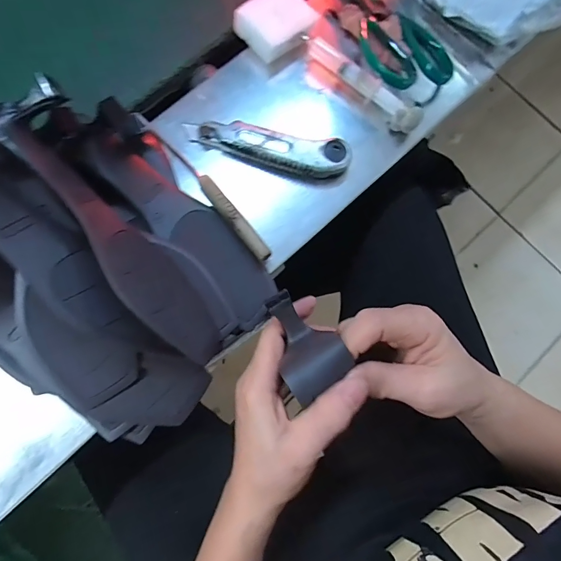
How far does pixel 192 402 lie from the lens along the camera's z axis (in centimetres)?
31.2

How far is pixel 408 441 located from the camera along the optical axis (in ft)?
1.11

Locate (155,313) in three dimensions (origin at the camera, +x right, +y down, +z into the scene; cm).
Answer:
(-8.9, 2.4, 26.7)

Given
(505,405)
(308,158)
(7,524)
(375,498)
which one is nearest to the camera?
(505,405)

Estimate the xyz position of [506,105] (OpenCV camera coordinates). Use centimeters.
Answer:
(85.8, -66.3, 142.3)

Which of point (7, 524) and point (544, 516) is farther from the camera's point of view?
point (7, 524)

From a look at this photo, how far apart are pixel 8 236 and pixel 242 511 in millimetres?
239

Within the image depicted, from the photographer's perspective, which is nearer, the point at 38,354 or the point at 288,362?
the point at 288,362

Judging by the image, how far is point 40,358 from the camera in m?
0.29

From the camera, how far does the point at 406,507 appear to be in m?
0.31

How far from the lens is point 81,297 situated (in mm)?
267

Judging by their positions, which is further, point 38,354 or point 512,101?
point 512,101

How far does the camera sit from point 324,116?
40.5cm

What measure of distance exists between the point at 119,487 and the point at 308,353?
0.33 meters

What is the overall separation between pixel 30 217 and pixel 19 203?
0.040 feet

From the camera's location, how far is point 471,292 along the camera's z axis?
4.353 feet

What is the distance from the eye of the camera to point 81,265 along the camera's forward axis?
268 mm

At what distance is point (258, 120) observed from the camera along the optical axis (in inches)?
15.97

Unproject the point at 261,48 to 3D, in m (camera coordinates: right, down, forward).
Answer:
(-0.019, -0.241, 0.389)

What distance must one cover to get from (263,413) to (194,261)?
15.0 centimetres

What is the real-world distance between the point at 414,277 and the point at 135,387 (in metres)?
0.36

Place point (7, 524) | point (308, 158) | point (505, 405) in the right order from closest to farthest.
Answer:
point (505, 405)
point (308, 158)
point (7, 524)

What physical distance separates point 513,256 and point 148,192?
4.215 feet
